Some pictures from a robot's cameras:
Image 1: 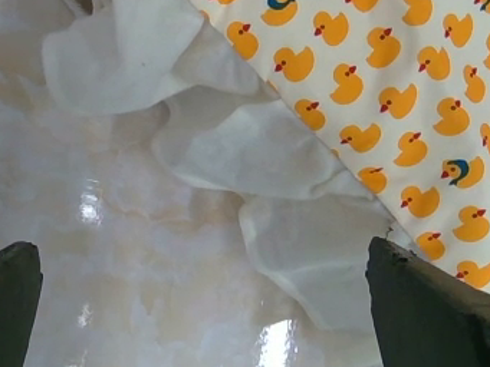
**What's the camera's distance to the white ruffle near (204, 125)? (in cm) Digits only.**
26.9

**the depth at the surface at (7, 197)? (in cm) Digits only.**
30.6

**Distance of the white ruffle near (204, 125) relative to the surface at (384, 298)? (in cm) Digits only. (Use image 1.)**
15.3

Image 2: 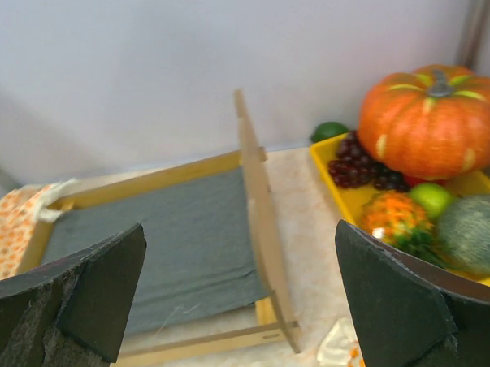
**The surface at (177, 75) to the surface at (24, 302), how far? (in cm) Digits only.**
65.8

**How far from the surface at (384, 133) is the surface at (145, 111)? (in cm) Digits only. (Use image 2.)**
52.1

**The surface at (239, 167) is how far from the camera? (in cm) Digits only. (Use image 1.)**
27.4

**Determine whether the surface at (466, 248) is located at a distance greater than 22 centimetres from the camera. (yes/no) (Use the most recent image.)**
yes

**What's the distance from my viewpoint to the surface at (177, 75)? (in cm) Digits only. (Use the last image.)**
66.8

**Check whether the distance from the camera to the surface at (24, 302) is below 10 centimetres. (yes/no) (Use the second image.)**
yes

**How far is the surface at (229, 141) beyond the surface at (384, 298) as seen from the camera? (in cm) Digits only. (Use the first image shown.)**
12.8

